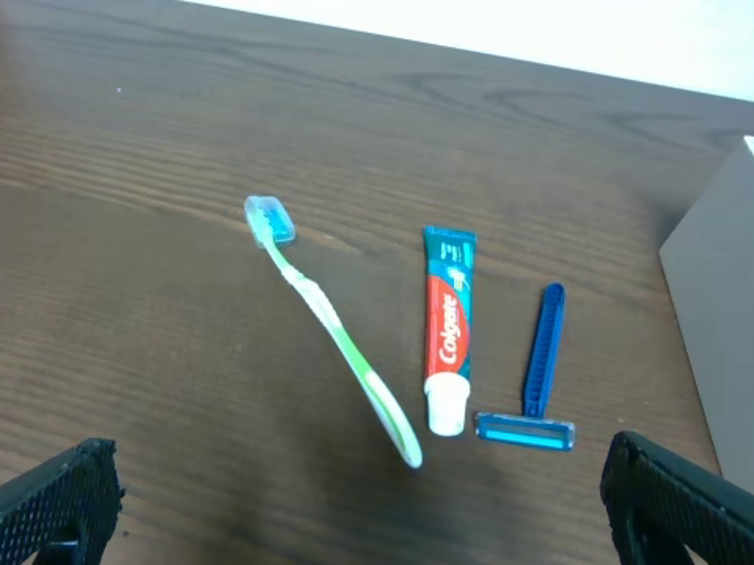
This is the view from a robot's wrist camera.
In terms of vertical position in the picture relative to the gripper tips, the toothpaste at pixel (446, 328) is further up.
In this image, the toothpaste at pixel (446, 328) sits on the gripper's right.
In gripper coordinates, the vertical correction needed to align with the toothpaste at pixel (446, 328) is 6.4 centimetres down.
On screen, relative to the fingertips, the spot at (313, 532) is lower.
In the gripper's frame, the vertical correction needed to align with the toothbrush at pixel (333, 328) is 7.0 centimetres down.
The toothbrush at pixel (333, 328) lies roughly 17.9 centimetres from the fingertips.
